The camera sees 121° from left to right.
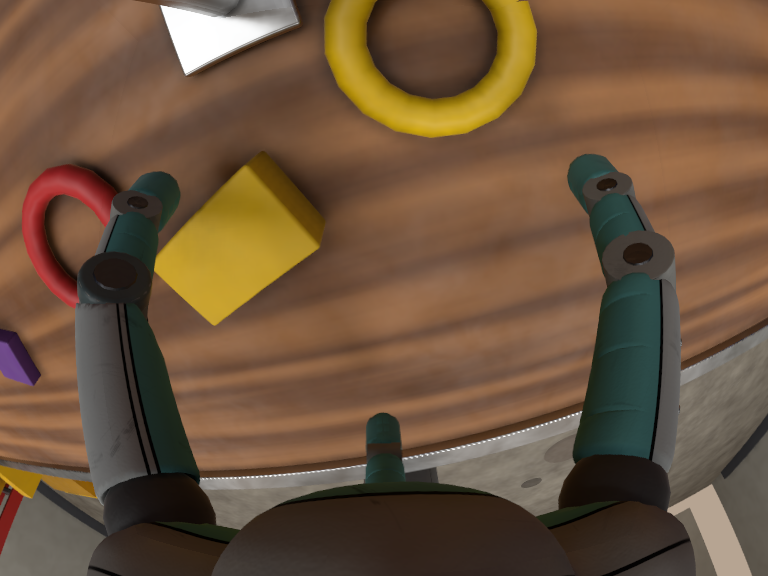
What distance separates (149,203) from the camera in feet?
0.359

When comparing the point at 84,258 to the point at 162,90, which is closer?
the point at 162,90

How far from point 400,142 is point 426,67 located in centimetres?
3.8

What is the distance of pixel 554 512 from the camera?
1.99 inches

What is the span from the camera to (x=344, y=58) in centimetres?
12.6

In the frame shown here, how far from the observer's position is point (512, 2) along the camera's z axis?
0.112 metres

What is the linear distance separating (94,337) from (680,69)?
281mm

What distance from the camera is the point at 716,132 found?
151 mm

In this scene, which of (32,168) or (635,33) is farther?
(32,168)

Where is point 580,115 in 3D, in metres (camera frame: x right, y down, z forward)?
(0.101, -0.089, 0.155)

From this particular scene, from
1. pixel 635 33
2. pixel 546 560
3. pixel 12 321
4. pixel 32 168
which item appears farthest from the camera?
pixel 12 321

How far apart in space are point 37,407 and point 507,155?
55.4 centimetres

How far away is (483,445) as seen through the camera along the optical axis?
11.66 inches

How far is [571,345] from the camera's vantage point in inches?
9.64

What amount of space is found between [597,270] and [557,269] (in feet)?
0.104

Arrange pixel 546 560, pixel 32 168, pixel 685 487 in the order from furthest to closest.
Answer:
pixel 685 487 → pixel 32 168 → pixel 546 560

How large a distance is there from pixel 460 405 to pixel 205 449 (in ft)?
0.825

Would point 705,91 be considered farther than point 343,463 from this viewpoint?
No

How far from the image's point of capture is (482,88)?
0.449 feet

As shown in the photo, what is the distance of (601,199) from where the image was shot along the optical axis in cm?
10.6

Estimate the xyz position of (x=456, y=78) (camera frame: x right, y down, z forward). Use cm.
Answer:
(3.3, -9.6, 14.7)

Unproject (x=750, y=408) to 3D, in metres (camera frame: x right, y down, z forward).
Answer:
(3.771, 1.240, 2.238)

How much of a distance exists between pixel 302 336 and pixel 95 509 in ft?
17.171
